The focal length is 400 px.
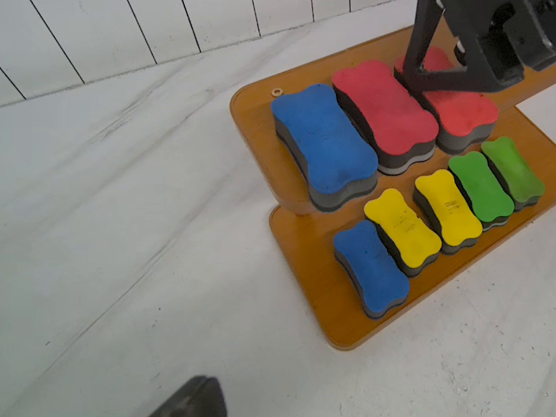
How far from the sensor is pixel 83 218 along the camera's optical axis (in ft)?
1.351

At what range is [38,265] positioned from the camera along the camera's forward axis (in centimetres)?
39.4

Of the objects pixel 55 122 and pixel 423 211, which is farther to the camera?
pixel 55 122

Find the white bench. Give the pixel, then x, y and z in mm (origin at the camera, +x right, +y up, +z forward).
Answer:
(51, 266), at (-170, -40, 391)

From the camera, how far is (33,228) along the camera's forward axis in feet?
1.356

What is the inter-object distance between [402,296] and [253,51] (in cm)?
33.9

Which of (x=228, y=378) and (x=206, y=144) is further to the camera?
(x=206, y=144)

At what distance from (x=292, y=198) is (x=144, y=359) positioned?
18.8cm

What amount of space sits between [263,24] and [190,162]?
218 millimetres

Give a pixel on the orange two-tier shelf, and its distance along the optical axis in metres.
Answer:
(319,289), 0.331 metres

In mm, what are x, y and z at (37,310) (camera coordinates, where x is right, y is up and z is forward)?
(-169, -68, 374)

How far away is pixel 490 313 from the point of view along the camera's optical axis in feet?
0.994

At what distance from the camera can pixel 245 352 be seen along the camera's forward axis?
32.7cm

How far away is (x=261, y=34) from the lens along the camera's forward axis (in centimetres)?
54.2

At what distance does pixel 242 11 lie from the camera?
19.94 inches

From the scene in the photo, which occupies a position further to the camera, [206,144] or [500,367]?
[206,144]

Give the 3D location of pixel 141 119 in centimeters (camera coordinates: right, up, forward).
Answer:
(-13.3, 8.9, 46.5)

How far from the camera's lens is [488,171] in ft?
1.071

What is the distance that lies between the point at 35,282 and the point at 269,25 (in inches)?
13.97
